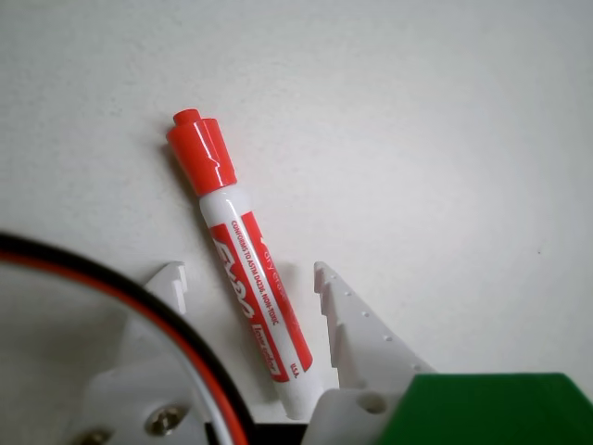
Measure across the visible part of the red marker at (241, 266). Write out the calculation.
Physical span ≈ 1.9 cm
Edge pixels: (226, 273), (269, 254)
Apparent span = sqrt((269 - 226)^2 + (273 - 254)^2) = 47 px
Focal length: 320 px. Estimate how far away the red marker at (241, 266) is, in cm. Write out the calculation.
Depth = focal length * physical span / apparent span = 320 * 1.9 / 47 = 12.9 cm
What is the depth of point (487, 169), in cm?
17.8
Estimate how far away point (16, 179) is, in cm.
11.8
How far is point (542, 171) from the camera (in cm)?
18.9
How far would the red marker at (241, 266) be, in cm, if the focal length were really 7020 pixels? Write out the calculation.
Depth = focal length * physical span / apparent span = 7020 * 1.9 / 47 = 283.8 cm
